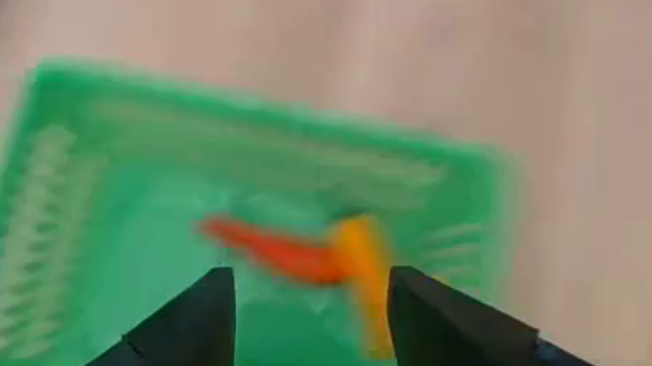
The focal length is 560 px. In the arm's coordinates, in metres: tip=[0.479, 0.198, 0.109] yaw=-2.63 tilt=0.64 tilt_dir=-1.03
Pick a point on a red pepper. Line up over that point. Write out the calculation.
Red pepper: pixel (299, 259)
Where the gripper would land: (297, 338)
Gap right in the image ≈ 0.001 m
Gap up in the image ≈ 0.028 m
Image right, in the arm's axes = (cos(yaw), sin(yaw)) = (cos(-2.63), sin(-2.63)) = (-0.872, -0.490)
Image up, in the arm's axes = (-sin(yaw), cos(yaw)) = (0.490, -0.872)
Move = gap right * image right + gap up * image up = 0.001 * (-0.872, -0.490) + 0.028 * (0.490, -0.872) = (0.013, -0.025) m
Goal = tip + move = (0.479, 0.198) + (0.013, -0.025) = (0.492, 0.173) m
Distance to move = sqrt(0.013^2 + (-0.025)^2) = 0.028 m
Lined up before moving (within 0.02 m)? 0.028 >= 0.02, so no
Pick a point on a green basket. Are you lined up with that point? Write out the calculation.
Green basket: pixel (144, 153)
Where the gripper would land: (297, 338)
Gap right in the image ≈ -0.058 m
Gap up in the image ≈ 0.069 m
Image right, in the arm's axes = (cos(yaw), sin(yaw)) = (cos(-2.63), sin(-2.63)) = (-0.872, -0.490)
Image up, in the arm's axes = (-sin(yaw), cos(yaw)) = (0.490, -0.872)
Move = gap right * image right + gap up * image up = -0.058 * (-0.872, -0.490) + 0.069 * (0.490, -0.872) = (0.084, -0.032) m
Goal = tip + move = (0.479, 0.198) + (0.084, -0.032) = (0.563, 0.166) m
Distance to move = sqrt(0.084^2 + (-0.032)^2) = 0.090 m
Lined up (within 0.02 m)? 0.090 >= 0.02, so no
